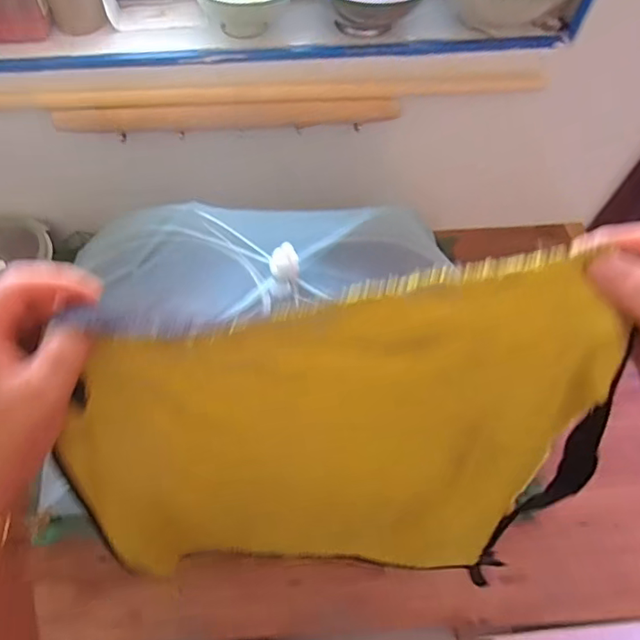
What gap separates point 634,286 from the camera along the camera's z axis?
28.8 cm

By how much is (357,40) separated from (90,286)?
21.81 inches

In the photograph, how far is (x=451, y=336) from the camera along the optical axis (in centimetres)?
29.9

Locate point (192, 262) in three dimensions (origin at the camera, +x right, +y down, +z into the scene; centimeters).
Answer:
(-14.7, -6.2, 55.3)

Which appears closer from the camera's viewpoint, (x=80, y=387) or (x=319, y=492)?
(x=80, y=387)

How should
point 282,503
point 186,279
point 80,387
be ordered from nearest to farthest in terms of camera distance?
point 80,387, point 282,503, point 186,279

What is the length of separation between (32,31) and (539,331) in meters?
0.658

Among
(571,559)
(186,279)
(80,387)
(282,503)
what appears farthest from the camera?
(571,559)

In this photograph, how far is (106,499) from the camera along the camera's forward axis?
11.83 inches

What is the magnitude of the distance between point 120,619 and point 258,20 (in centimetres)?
73.8

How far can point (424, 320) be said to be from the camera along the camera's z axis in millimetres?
291

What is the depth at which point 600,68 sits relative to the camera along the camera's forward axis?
2.434 ft

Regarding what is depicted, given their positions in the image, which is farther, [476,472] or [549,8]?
[549,8]

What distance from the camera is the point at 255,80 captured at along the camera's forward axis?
0.640 metres

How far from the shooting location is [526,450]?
0.348m

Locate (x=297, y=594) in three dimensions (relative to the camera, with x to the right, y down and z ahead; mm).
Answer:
(-29, 329, 568)

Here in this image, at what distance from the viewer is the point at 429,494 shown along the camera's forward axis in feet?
1.174

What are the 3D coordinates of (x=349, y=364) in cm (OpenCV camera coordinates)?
(1.5, 2.8, 29.4)

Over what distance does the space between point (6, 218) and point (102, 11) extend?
312 millimetres

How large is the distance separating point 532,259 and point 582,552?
48.6 centimetres

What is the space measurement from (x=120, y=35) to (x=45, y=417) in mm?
574

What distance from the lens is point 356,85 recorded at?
0.681 meters
